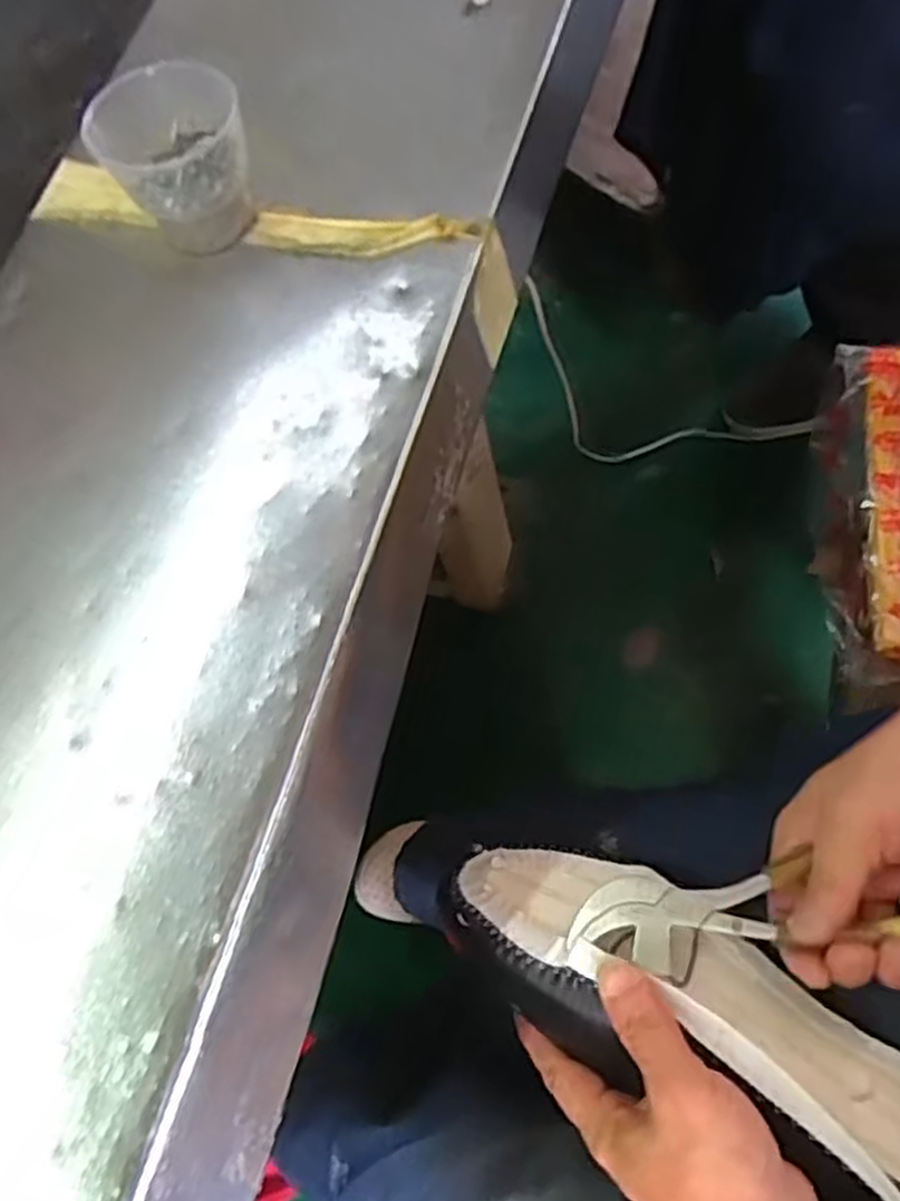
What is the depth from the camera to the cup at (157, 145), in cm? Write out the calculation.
Edge pixels: (188, 60), (188, 253)
Real size across the line of sight ≈ 8.5 cm
Size in pixels = 253 - 60 = 193 px
Focal length ≈ 850 px
Depth = focal length * real size / size in pixels = 850 * 8.5 / 193 = 37.4 cm
